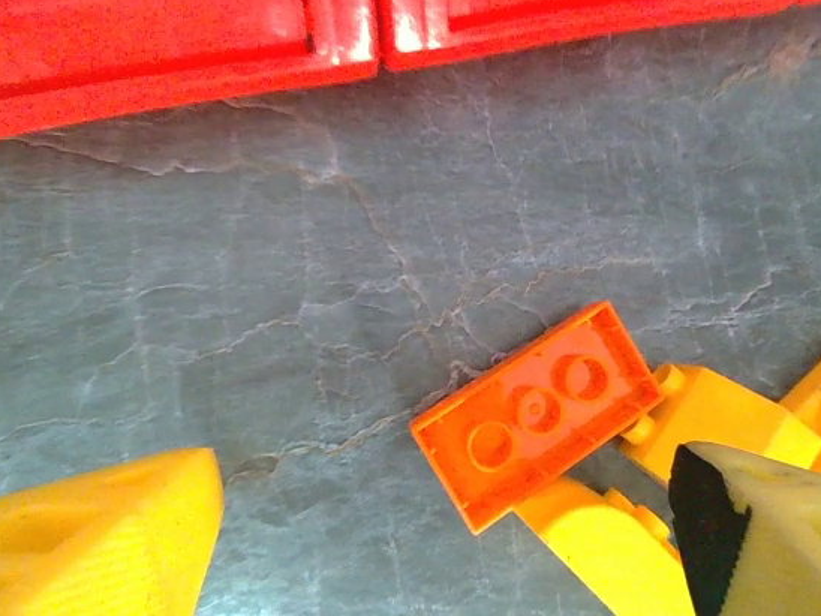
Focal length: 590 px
**Question:** To slide the yellow brick at (x=707, y=406) away from the centre of the photo, which side of it should I push, right or left?
(A) left (B) right
**Answer:** (A) left

**Question:** If a robot correctly reported which side of the yellow brick at (x=707, y=406) the small orange lego at (x=502, y=436) is on, what did it report, right or left?
(A) left (B) right
**Answer:** (A) left

